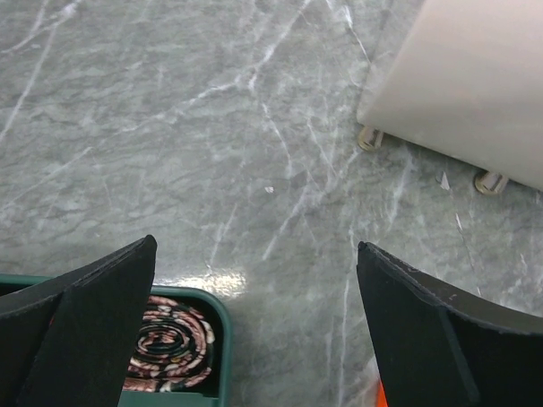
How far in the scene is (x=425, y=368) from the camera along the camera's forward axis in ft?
0.276

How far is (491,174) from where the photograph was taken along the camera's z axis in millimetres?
332

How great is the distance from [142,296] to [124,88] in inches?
11.41

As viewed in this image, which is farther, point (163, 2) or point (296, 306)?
point (163, 2)

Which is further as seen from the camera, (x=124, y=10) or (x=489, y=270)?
(x=124, y=10)

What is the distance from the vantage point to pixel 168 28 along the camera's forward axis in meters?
0.381

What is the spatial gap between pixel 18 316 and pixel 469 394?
0.090 meters

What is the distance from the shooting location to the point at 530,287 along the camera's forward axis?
0.327m

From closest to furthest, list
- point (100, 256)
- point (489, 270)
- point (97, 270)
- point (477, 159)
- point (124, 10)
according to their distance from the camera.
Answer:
point (97, 270) < point (477, 159) < point (100, 256) < point (489, 270) < point (124, 10)

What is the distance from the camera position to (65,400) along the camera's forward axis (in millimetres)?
84

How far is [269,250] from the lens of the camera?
31.9 cm

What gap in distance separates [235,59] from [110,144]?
0.514 ft

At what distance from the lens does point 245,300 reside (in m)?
0.305

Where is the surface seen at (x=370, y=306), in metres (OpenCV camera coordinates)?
(0.037, 0.038, 0.129)

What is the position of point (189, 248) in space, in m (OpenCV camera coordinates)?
(-0.074, 0.041, 0.314)

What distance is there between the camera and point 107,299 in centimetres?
10.4

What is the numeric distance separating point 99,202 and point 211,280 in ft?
0.415

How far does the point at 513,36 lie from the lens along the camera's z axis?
6.51 inches

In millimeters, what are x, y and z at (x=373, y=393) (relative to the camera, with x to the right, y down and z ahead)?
(85, 159, 290)

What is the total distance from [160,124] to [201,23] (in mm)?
130

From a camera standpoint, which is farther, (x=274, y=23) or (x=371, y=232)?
(x=274, y=23)

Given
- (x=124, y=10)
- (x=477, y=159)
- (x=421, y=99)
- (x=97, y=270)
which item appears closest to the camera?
(x=97, y=270)

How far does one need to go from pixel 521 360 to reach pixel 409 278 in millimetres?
48
